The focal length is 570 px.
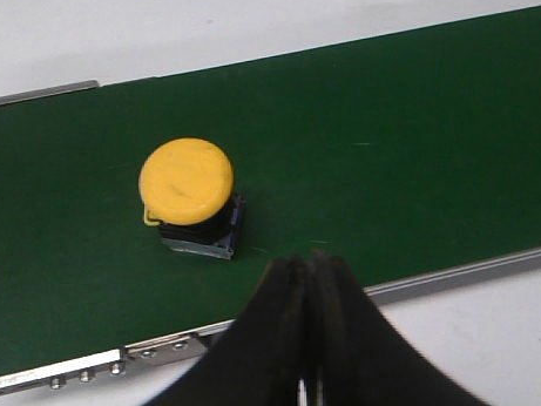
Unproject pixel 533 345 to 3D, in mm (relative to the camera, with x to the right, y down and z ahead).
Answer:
(157, 85, 344)

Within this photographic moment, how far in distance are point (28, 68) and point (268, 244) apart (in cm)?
23.8

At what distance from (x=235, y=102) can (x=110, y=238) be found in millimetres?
101

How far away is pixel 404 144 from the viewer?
31.6 centimetres

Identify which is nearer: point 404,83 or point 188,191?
point 188,191

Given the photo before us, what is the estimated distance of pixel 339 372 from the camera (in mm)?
80

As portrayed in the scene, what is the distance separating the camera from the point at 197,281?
0.295 meters

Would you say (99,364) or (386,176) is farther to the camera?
(386,176)

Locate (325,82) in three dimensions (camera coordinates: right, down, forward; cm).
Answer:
(3.2, -7.0, 33.1)

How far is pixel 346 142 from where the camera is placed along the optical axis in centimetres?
31.8

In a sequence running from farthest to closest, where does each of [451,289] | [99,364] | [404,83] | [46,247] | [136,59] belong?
[136,59]
[451,289]
[404,83]
[46,247]
[99,364]

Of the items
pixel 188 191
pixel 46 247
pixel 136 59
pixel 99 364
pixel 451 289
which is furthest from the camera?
pixel 136 59

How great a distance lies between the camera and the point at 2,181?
0.318 metres

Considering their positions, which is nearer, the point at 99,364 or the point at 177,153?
the point at 177,153

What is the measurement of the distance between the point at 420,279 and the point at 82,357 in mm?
168

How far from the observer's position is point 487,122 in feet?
1.045

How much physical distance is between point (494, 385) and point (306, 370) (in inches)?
10.67

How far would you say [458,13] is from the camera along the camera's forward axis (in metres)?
0.428

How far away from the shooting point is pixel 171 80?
0.335m

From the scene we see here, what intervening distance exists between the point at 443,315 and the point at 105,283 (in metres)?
0.198

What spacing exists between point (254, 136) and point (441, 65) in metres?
0.120

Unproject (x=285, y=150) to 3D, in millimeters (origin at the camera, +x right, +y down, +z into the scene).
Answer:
(8, -29, 318)

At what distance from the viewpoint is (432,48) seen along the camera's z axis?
336mm
